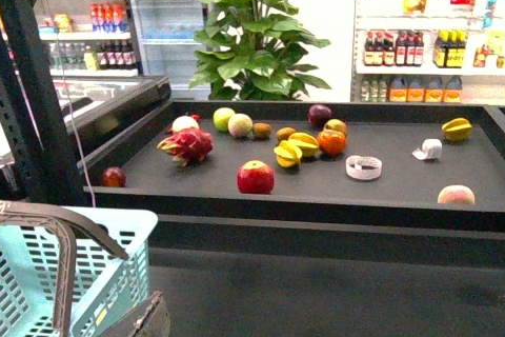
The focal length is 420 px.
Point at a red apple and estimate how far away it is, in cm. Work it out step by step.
Position in the image: (256, 174)
Edges: (237, 176), (274, 176)
Size in pixels = 274 - 237 = 37 px
Physical size ≈ 9.2 cm
Depth = focal length * physical size / size in pixels = 420 * 9.2 / 37 = 104.4 cm
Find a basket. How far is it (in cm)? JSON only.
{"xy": [17, 329], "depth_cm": 68.6}
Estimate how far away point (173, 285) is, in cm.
78.4
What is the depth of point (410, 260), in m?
0.825
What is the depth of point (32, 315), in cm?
71.9
